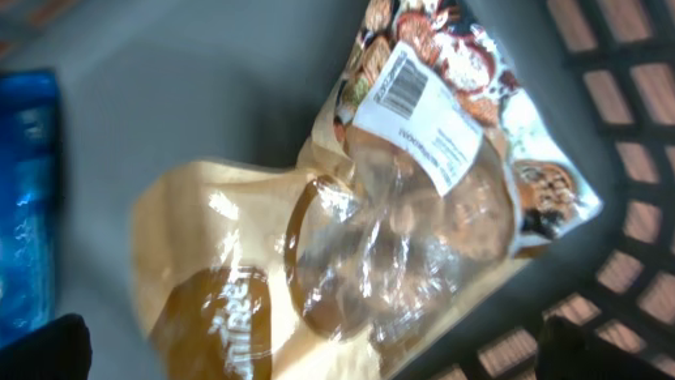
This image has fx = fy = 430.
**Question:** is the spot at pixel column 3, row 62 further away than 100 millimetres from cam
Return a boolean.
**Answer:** True

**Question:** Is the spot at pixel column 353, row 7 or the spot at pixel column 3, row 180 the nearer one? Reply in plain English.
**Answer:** The nearer one is the spot at pixel column 3, row 180.

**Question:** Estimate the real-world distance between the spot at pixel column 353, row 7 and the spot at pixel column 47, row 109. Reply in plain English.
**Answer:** ~145 millimetres

